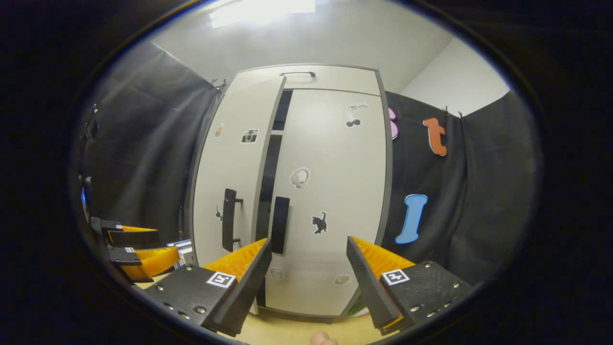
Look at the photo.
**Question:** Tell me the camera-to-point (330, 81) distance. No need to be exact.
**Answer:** approx. 38 cm

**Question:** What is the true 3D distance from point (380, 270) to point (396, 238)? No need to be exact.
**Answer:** approx. 78 cm

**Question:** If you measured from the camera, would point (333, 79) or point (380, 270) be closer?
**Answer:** point (380, 270)

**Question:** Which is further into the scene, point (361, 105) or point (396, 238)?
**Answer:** point (396, 238)

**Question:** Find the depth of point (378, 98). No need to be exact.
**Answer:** approx. 35 cm

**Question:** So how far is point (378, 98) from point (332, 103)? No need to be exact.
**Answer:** approx. 14 cm

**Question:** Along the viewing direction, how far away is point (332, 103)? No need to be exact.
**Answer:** approx. 36 cm

